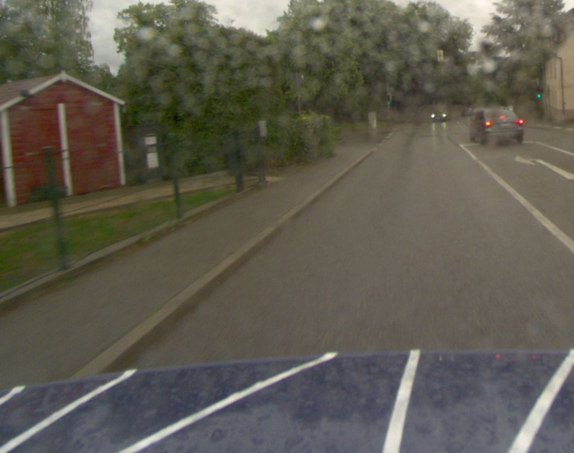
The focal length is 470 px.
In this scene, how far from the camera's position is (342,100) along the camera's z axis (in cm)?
3762

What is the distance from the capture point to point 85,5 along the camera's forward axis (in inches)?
1956

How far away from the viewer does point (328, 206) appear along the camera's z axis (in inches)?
338

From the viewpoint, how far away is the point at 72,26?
47963mm

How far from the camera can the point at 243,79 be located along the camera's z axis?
1140 cm

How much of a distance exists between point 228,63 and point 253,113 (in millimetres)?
1303

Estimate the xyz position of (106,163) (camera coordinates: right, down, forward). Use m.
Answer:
(-3.30, -1.30, 10.42)

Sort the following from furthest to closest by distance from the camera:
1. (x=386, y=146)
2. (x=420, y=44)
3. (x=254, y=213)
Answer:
(x=420, y=44), (x=386, y=146), (x=254, y=213)

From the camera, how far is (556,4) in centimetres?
4874

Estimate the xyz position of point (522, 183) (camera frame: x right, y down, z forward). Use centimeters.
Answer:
(483, -73, 906)

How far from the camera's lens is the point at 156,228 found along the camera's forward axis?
7.63 metres

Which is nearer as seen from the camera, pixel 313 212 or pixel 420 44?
pixel 313 212

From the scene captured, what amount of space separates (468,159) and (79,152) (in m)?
9.90

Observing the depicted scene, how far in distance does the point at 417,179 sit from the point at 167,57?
5.99 meters

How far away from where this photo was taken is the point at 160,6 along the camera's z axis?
65.0 meters

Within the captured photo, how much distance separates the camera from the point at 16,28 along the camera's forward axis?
45.7m

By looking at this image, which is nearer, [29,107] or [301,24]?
[29,107]

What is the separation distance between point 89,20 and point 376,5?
28327mm

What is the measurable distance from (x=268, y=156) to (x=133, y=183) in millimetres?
3078

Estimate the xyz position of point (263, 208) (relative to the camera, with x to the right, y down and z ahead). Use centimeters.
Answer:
(-30, -32, 848)

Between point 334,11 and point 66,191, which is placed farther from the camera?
point 334,11

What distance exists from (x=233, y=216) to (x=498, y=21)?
6198cm

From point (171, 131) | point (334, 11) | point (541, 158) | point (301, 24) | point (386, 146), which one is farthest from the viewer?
point (334, 11)
